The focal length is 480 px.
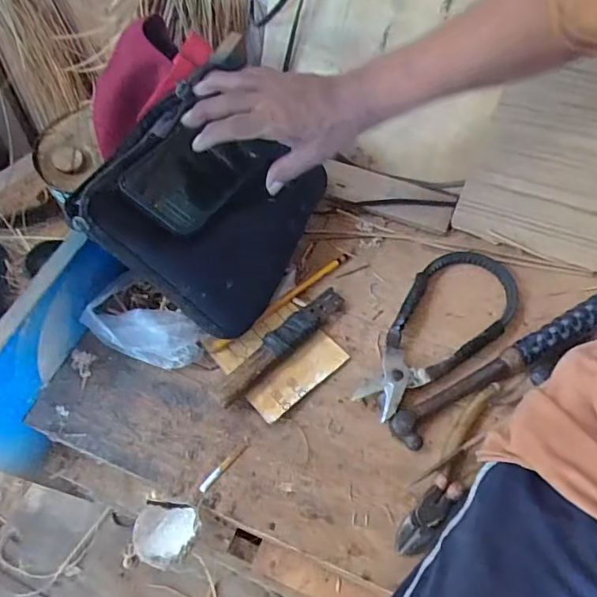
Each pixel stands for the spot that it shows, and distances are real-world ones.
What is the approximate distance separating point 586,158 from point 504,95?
99mm

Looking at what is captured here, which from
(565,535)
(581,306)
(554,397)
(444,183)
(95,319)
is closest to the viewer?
(565,535)

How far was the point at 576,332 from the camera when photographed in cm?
45.9

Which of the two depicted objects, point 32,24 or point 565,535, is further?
point 32,24

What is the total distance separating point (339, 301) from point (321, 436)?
13.4 cm

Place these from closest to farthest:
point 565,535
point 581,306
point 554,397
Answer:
point 565,535 < point 554,397 < point 581,306

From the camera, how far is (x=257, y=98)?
0.40 meters

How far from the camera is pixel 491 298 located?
1.655ft

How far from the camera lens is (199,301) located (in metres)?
0.43

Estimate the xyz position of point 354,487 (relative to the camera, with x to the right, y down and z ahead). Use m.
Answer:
(0.047, 0.159, 0.403)

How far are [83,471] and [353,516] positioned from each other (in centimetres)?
27.1

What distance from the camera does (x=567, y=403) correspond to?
0.34 m

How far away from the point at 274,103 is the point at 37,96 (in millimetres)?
683

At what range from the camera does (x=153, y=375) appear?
45.0 cm

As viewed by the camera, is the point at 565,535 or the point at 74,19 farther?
the point at 74,19

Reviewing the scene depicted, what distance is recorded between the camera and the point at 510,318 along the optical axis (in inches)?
18.86

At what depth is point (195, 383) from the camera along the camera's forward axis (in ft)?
1.47

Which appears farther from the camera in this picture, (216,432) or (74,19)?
(74,19)

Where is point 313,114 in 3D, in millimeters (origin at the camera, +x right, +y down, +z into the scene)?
(12, -147, 384)

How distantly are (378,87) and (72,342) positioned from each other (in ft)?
1.17

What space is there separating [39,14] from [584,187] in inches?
29.79

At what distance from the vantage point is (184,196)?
42.6 cm

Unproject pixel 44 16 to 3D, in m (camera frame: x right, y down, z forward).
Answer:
(-0.370, -0.410, 0.699)
